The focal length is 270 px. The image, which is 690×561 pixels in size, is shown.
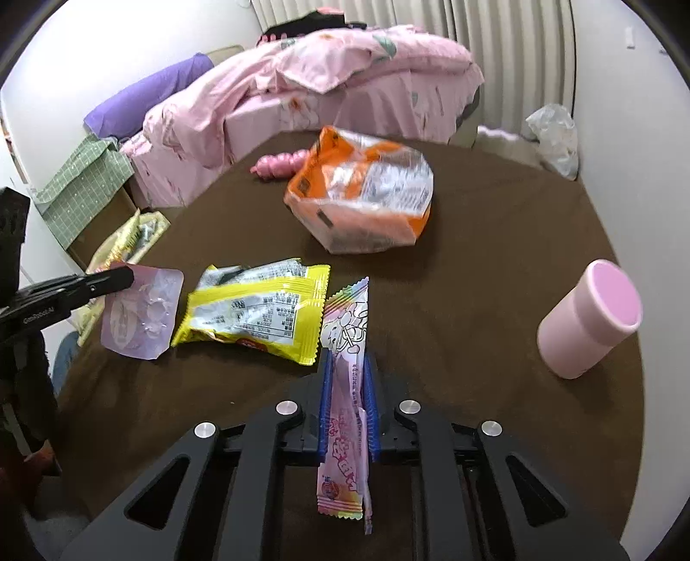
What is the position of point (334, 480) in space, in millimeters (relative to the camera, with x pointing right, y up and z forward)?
(-5, -82, 94)

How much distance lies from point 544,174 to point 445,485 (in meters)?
0.404

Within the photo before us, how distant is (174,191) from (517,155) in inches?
76.54

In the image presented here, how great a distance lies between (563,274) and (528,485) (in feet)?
0.674

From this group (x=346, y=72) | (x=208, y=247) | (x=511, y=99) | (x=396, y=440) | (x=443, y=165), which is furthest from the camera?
(x=511, y=99)

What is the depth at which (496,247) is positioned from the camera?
7.89 inches

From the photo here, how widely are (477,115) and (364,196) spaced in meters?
1.971

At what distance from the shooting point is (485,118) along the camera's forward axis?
58.84 inches

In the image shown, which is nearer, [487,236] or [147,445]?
[147,445]

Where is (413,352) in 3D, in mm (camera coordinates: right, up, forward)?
(41, -38, 157)

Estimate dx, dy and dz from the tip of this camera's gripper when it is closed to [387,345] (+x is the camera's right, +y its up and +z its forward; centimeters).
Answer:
(2.5, 0.2, 3.2)

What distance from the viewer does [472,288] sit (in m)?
0.179

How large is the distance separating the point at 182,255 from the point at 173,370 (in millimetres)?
130

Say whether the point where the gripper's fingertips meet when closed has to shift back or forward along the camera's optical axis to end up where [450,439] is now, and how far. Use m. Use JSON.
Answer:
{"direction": "back", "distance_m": 0.067}

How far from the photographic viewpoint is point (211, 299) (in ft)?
0.586

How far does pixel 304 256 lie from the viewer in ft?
0.704

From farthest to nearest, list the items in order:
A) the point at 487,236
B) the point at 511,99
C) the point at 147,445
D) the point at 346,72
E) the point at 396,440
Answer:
the point at 511,99 > the point at 346,72 > the point at 487,236 > the point at 147,445 > the point at 396,440

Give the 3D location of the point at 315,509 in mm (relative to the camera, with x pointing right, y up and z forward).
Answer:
(-16, -117, 106)

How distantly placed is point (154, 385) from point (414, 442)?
18.9 cm

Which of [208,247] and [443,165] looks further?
[443,165]

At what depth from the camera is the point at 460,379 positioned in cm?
14.2

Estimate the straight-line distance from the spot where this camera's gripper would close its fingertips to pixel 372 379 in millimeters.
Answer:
36

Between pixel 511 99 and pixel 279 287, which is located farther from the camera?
pixel 511 99

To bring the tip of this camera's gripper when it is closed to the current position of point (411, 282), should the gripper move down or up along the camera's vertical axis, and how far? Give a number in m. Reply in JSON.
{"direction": "up", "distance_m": 0.043}

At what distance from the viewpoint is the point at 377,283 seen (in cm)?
19.1

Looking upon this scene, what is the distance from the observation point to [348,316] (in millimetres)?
129

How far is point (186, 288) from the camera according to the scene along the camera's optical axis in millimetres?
209
